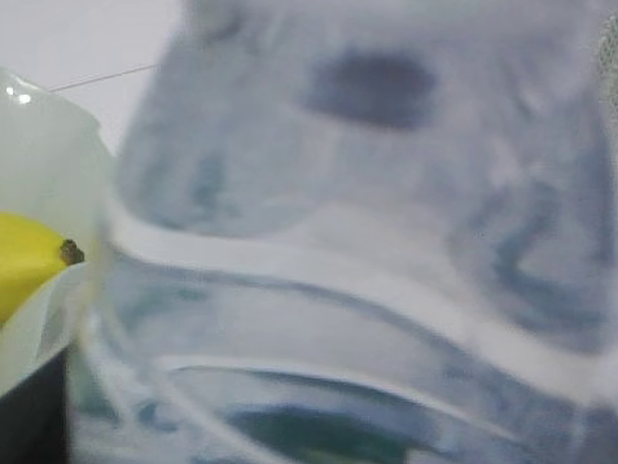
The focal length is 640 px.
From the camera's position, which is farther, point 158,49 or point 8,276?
point 158,49

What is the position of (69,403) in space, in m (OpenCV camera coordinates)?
(-0.034, 0.024, 0.091)

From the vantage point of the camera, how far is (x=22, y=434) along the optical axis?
81mm

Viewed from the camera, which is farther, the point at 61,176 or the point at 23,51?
the point at 23,51

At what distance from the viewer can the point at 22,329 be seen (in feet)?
0.52

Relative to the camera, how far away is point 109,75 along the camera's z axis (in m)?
0.38

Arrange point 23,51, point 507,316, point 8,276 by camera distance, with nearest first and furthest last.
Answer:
1. point 8,276
2. point 507,316
3. point 23,51

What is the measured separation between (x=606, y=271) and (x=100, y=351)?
0.23 meters

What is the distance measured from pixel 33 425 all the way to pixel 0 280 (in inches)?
4.36

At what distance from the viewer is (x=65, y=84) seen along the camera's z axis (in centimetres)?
36.3

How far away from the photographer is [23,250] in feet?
0.60

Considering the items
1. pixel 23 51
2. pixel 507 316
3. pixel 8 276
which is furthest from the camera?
pixel 23 51

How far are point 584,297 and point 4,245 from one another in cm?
20.7

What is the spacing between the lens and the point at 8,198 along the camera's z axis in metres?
0.24

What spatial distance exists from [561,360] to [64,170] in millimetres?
190

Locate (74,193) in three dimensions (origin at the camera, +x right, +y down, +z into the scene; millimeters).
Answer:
(-84, -14, 227)

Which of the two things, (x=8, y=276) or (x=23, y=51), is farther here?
(x=23, y=51)

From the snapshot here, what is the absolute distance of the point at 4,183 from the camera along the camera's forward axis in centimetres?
24.0

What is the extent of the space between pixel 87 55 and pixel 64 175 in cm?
19.8

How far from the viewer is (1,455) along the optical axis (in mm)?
76

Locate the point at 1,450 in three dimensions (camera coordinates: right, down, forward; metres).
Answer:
(-0.037, 0.026, 0.077)

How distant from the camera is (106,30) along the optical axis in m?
0.43

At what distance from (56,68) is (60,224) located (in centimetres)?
19.5
